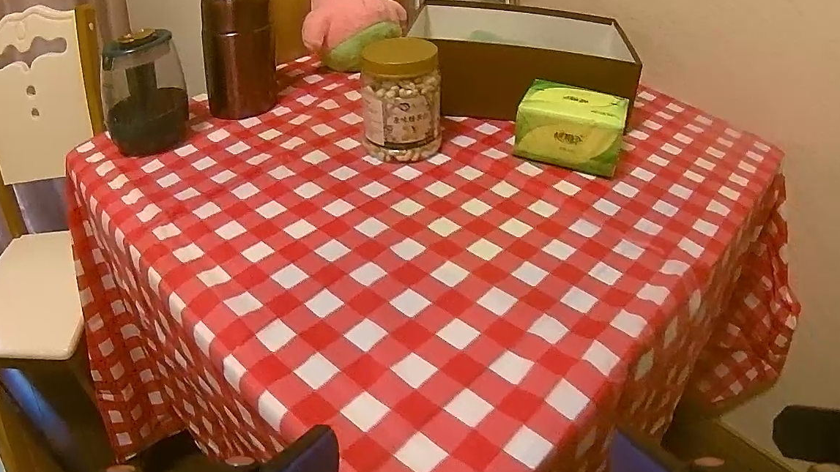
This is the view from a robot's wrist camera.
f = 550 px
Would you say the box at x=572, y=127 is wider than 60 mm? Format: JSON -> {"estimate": true}
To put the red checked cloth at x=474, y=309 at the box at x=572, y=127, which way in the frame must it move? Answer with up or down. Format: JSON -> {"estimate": "up"}
